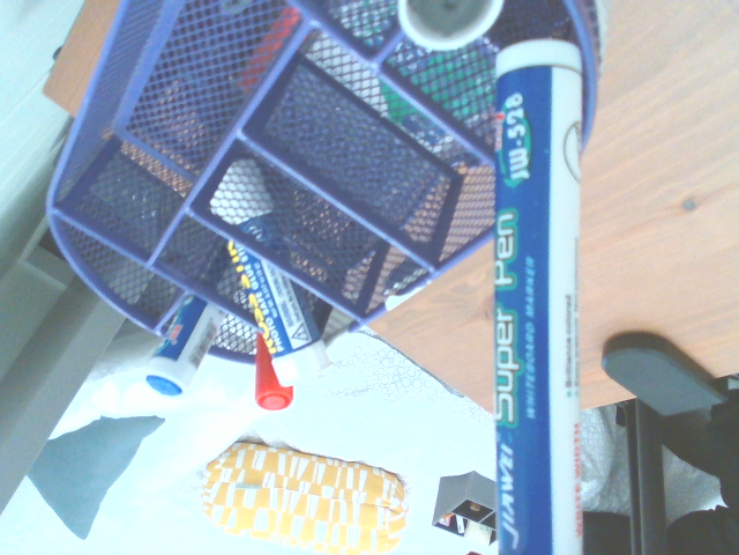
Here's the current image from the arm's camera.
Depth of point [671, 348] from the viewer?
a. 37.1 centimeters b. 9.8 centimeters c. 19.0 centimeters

a. 37.1 centimeters

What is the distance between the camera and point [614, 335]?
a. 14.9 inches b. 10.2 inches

a. 14.9 inches

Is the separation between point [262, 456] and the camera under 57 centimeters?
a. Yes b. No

b. No

